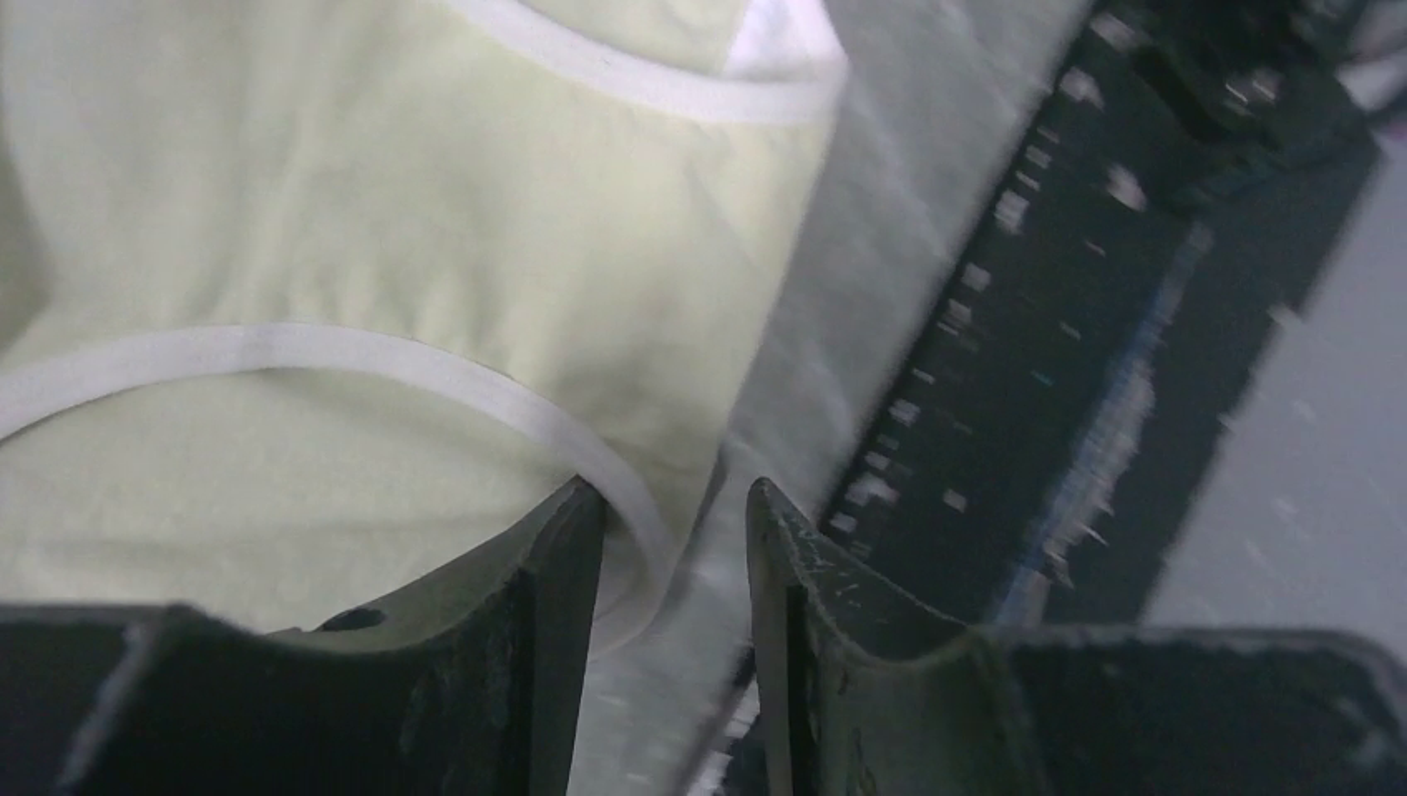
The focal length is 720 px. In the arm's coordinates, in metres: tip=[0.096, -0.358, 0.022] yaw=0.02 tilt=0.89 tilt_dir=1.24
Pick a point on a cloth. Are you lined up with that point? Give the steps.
Cloth: pixel (402, 224)
Going straight down, the gripper lands at: (661, 481)
Offset right in the picture ≈ -0.052 m
Offset up in the picture ≈ 0.051 m
Picture right, in the arm's axes = (cos(yaw), sin(yaw)) = (cos(0.02), sin(0.02)) = (1.000, 0.020)
Picture up, in the arm's axes = (-sin(yaw), cos(yaw)) = (-0.020, 1.000)
Move = offset right × picture right + offset up × picture up = -0.052 × (1.000, 0.020) + 0.051 × (-0.020, 1.000) = (-0.053, 0.050) m
New position = tip + move = (0.096, -0.358) + (-0.053, 0.050) = (0.043, -0.308) m
Length of the move = √((-0.053)² + 0.050²) = 0.073 m
Lined up (within 0.02 m)? 0.073 ≥ 0.02, so no
